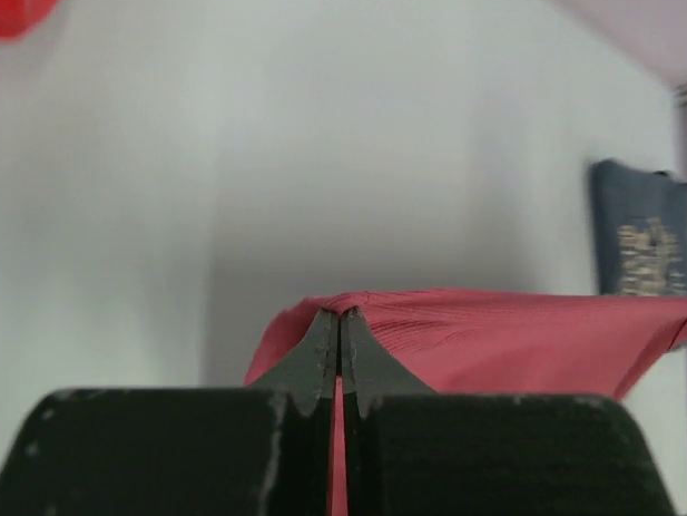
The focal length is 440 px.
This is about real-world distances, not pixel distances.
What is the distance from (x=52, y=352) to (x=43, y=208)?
95mm

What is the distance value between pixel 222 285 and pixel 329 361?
10.38 inches

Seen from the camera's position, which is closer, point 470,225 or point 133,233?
point 133,233

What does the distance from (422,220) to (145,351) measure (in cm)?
28.7

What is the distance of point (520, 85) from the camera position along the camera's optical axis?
570 mm

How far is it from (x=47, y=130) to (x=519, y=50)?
21.90 inches

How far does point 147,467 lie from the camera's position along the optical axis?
0.03 m

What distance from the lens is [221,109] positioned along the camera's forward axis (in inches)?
14.02

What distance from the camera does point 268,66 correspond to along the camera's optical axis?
1.256 ft

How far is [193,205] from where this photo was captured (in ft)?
1.10

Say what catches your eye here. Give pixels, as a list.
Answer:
- fabric (486,332)

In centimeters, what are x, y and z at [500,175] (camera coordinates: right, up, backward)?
(19.0, 10.1, -52.6)

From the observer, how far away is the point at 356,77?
431mm

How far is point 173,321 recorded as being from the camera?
1.053 ft

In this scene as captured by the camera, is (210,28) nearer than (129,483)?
No

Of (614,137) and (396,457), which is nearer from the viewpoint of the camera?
(396,457)

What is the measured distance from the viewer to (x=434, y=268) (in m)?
0.45

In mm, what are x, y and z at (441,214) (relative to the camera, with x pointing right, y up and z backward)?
(105, 48, -468)
